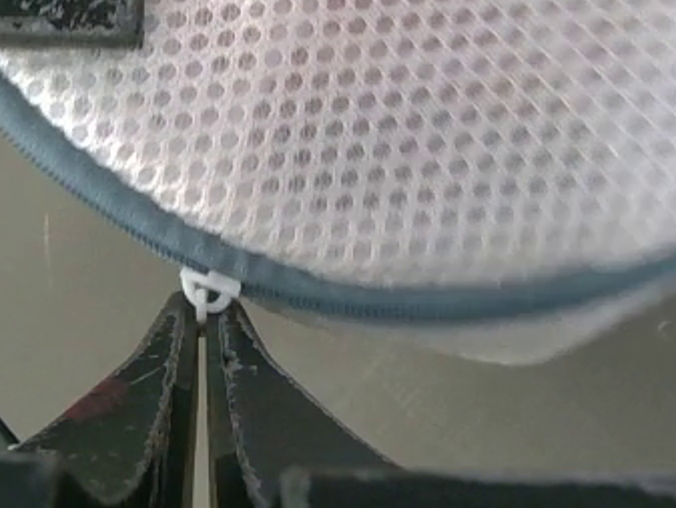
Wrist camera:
Prompt: depth check: point (175, 73) beyond point (652, 442)?
Response: No

Prompt: What's farther from the viewpoint: point (247, 418) or point (456, 247)?
Response: Point (456, 247)

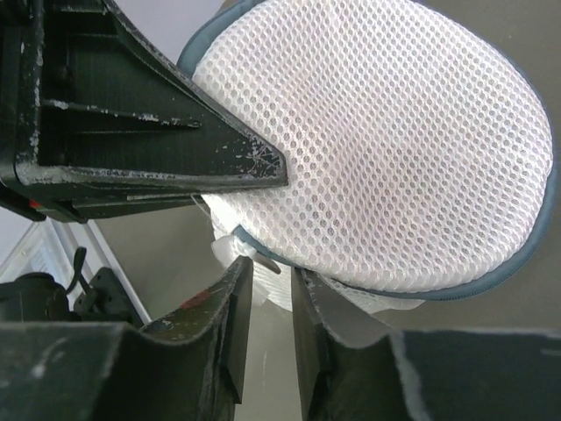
Prompt: depth check: point (514, 43) beyond point (554, 307)?
Response: Yes

Prompt: What's farther from the viewpoint: point (453, 239) or point (423, 26)?
Response: Point (423, 26)

